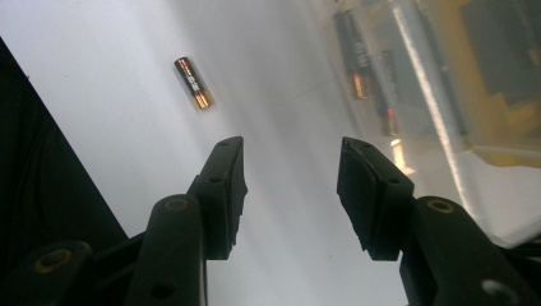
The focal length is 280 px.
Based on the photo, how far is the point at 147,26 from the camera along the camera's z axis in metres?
0.255

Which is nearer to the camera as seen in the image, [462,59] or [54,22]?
[462,59]

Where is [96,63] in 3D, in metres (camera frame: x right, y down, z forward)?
(-0.159, -0.082, 0.252)

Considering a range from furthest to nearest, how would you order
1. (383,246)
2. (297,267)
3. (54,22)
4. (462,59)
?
(297,267) → (54,22) → (462,59) → (383,246)

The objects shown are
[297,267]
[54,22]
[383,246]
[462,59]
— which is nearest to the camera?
[383,246]

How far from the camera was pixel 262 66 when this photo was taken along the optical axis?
10.87 inches

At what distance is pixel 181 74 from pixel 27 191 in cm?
23.8

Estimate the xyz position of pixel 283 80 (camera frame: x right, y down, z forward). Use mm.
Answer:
(14, -73, 281)

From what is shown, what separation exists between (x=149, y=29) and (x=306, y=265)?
0.289 metres

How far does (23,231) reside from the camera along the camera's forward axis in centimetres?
31.6

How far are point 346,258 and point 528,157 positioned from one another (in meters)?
0.203

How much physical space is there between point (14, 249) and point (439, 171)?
495 millimetres

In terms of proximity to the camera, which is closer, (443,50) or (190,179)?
(443,50)

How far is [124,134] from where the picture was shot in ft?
0.862

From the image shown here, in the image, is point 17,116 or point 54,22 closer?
point 54,22

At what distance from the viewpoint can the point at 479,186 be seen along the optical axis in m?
0.329

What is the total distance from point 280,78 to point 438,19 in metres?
0.143

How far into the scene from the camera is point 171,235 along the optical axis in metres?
0.061

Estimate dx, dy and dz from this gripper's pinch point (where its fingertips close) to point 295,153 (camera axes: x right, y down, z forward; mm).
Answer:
(18, -6, 179)

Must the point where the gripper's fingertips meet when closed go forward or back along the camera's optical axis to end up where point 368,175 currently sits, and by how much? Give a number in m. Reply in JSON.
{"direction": "back", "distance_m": 0.029}

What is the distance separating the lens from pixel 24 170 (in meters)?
0.317

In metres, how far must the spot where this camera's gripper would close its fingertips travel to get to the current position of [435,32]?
0.146

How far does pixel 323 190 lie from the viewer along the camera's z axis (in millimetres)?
301

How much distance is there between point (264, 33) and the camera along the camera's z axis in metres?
0.273

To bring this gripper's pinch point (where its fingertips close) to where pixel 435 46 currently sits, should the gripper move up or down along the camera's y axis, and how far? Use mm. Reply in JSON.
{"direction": "up", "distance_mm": 77}

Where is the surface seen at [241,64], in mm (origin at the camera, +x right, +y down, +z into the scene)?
(-28, -87, 273)

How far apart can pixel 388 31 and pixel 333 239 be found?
0.712ft
